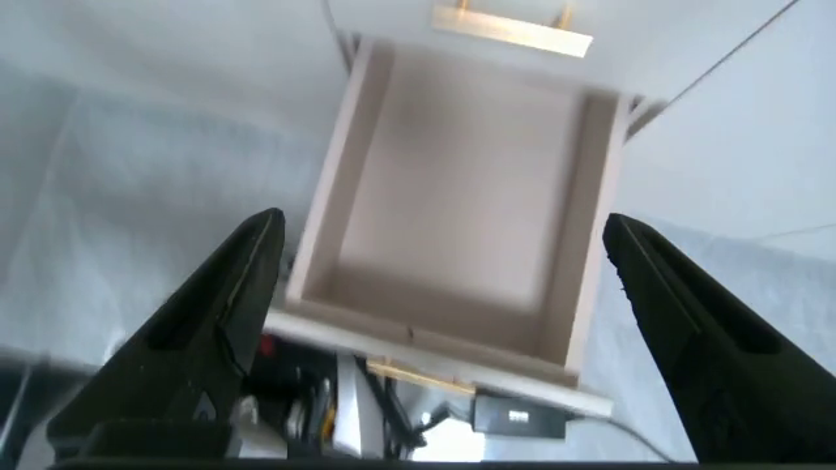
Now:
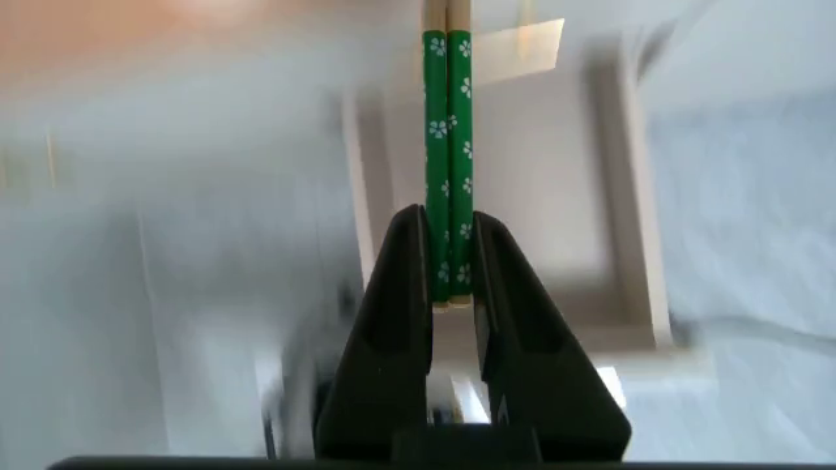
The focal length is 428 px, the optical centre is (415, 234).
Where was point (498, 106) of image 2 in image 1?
[490, 128]
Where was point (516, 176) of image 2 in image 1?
[483, 195]
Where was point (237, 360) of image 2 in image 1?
[108, 300]
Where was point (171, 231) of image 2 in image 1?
[103, 138]
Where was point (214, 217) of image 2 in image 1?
[158, 142]
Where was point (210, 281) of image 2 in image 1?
[121, 204]
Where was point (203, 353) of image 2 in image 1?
[72, 278]
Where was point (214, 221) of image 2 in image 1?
[156, 146]
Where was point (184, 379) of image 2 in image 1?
[33, 300]
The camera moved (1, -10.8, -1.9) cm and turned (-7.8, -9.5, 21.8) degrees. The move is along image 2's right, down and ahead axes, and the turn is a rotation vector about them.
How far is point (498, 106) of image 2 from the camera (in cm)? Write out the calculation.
In image 1: (490, 128)
Lens distortion: small
Without the rotation = (490, 128) rotated by (7.8, 9.5, -21.8) degrees = (509, 23)
Parallax in y = 23 - 106 = -83 px
Pixels from centre = 23 - 234 = -211 px
Depth = (focal length × move down - pixels from centre × move ahead) / parallax = (428 × (-10.8) - (-211) × (-1.9)) / (-83) = (-4622.4 - 400.9) / (-83) = -5023.3 / (-83) = 60.5 cm
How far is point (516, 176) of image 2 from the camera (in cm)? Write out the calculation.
In image 1: (483, 195)
Lens distortion: small
Without the rotation = (483, 195) rotated by (7.8, 9.5, -21.8) degrees = (527, 96)
Parallax in y = 96 - 176 = -80 px
Pixels from centre = 96 - 234 = -138 px
Depth = (focal length × move down - pixels from centre × move ahead) / parallax = (428 × (-10.8) - (-138) × (-1.9)) / (-80) = (-4622.4 - 262.2) / (-80) = -4884.6 / (-80) = 61.1 cm
